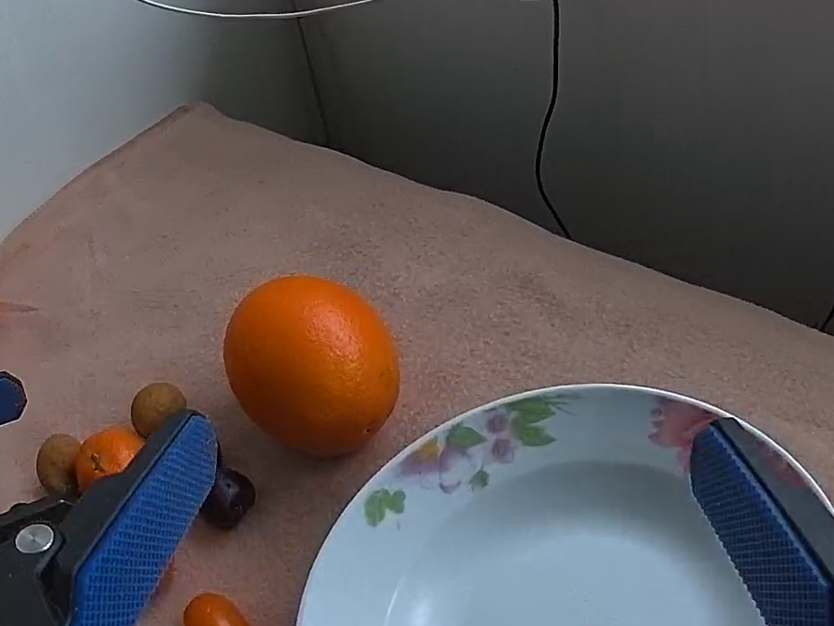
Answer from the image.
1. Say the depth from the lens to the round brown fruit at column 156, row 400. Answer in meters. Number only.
0.223
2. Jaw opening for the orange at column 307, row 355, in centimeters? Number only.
6.9
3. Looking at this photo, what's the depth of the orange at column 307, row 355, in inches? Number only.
7.5
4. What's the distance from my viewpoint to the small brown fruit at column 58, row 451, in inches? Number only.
7.9
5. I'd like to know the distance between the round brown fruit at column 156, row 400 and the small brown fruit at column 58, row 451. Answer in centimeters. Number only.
5.5
